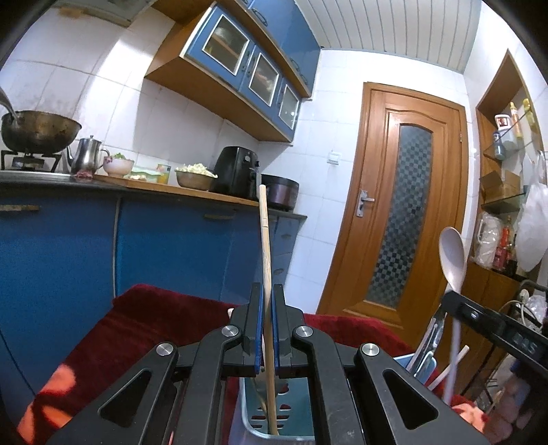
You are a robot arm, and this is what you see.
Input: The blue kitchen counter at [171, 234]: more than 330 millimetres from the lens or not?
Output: yes
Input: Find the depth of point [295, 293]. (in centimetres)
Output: Its depth is about 153.8 centimetres.
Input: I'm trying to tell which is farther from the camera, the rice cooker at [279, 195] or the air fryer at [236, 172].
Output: The more distant is the rice cooker.
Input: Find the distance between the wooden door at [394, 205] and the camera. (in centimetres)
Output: 121.9 centimetres.
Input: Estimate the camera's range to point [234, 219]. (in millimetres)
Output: Somewhere near 817 millimetres.
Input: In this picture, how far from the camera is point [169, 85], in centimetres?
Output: 77.4 centimetres, roughly.
